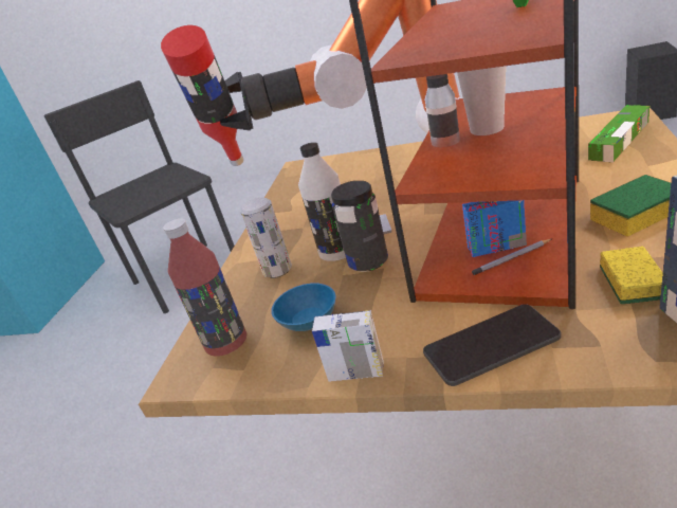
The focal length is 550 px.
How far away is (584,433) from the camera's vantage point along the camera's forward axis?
1407 millimetres

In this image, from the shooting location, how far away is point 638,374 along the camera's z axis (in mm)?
603

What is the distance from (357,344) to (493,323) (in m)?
0.186

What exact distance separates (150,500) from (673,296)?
144.1cm

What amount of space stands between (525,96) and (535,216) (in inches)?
7.88

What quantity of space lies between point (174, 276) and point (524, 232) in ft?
1.668

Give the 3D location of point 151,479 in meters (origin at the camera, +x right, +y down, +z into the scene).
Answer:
(-0.546, 0.661, 1.605)

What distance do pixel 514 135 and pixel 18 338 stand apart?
2444mm

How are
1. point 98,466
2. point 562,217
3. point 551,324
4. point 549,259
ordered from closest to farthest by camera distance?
point 551,324 < point 549,259 < point 562,217 < point 98,466

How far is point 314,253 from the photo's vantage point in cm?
98.6

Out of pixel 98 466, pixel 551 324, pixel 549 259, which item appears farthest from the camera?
pixel 98 466

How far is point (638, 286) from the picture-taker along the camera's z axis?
0.682m

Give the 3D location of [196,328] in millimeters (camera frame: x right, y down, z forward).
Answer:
(-203, 106, 784)

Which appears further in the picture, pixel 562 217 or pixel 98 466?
pixel 98 466

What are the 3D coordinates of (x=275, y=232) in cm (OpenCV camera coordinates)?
(-10.4, -3.6, 90.7)

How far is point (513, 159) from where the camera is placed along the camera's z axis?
2.369 ft

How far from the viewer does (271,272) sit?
93.5 cm

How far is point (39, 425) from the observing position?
1923 mm

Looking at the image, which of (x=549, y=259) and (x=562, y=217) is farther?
(x=562, y=217)

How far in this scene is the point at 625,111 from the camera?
1.106 metres

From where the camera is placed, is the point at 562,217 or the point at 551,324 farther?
the point at 562,217

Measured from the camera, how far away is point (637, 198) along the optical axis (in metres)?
0.828

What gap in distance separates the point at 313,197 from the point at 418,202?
23.1 centimetres
